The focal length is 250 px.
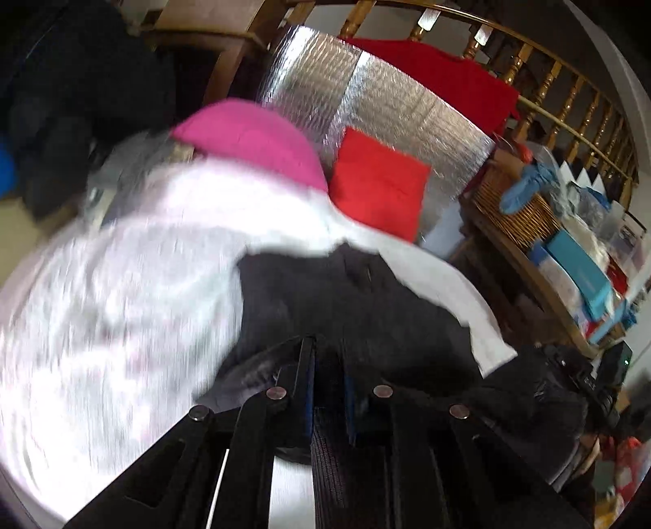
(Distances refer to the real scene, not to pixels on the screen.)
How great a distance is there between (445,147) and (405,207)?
37.3cm

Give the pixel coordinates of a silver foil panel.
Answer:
[387,106]

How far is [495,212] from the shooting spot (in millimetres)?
760

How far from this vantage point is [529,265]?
629mm

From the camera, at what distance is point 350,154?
875mm

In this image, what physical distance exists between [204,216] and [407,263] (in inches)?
21.67

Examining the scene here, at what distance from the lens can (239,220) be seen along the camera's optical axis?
0.532 metres

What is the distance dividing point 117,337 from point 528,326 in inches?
47.32

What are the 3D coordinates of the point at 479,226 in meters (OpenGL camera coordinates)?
(0.666, 0.227, -0.912)

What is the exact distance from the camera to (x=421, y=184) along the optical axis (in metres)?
0.964

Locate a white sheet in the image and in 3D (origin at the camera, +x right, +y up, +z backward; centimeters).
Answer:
(122, 305), at (-27.7, -3.7, -25.6)

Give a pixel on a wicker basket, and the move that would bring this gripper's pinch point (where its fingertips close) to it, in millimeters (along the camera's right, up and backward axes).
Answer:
[525, 226], offset (704, 218, -528)

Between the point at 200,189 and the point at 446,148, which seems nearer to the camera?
the point at 200,189

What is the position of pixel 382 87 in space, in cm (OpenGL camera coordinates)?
(22.9, 76.9, -76.6)

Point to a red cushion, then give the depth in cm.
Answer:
(379, 183), 89.5 cm

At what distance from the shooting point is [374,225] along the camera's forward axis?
0.876 metres

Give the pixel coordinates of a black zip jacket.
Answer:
[358,301]

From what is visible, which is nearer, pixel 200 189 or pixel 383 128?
pixel 200 189

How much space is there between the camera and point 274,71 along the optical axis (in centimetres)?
70.7

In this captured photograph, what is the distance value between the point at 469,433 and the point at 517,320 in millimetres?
1072

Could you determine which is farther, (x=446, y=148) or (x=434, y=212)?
(x=434, y=212)

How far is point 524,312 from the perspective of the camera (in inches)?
31.03

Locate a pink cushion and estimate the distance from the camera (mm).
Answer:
(252, 138), 501 mm
